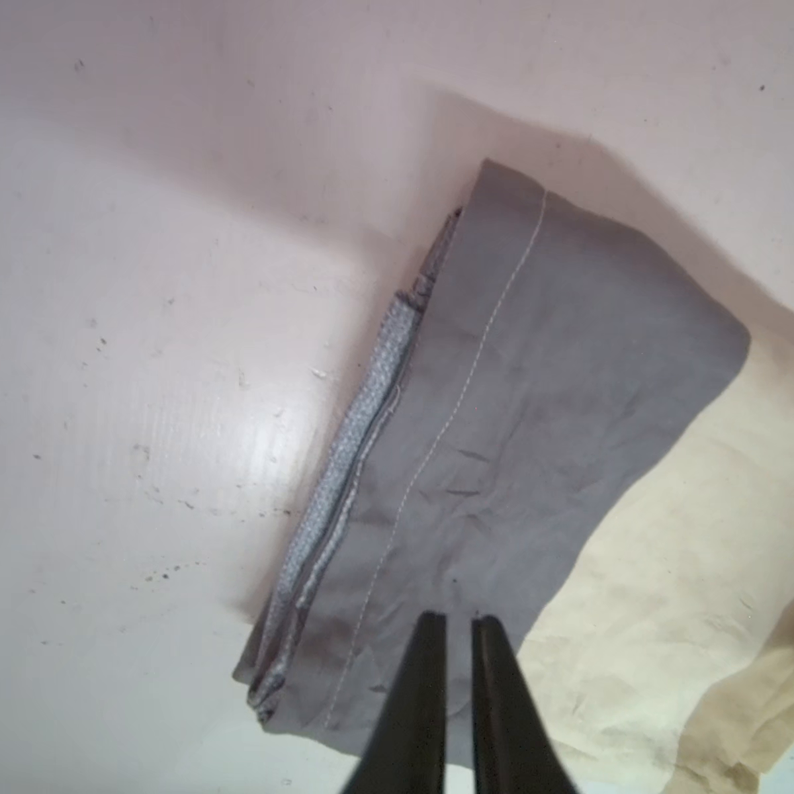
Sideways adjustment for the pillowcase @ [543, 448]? Best guess: 3.0 centimetres to the right.
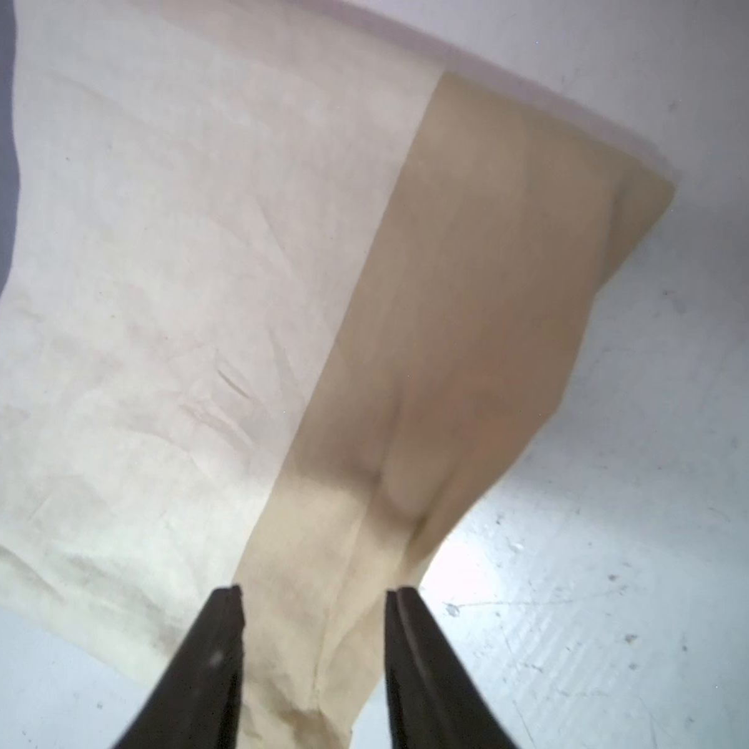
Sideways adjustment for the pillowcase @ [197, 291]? Best guess: 4.6 centimetres to the left.
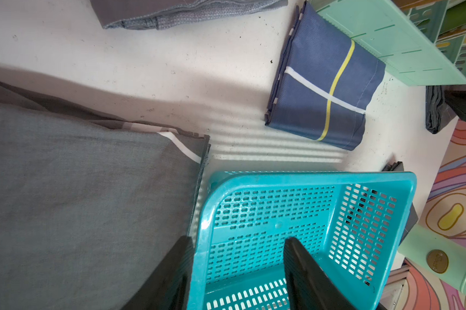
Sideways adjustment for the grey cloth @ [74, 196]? Best guess: 15.3 centimetres to the left.
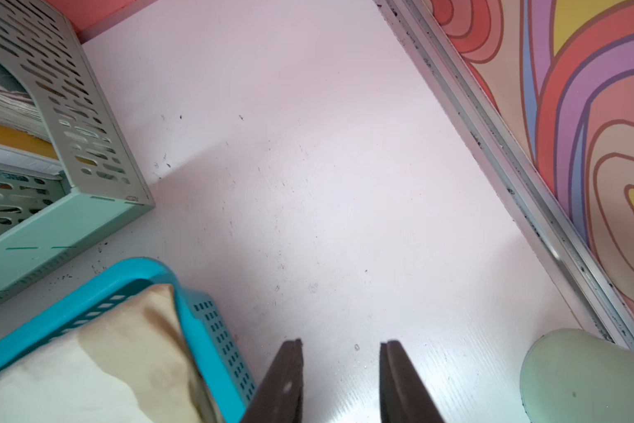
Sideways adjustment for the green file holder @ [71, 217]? Best guess: 25.5 centimetres to the left.
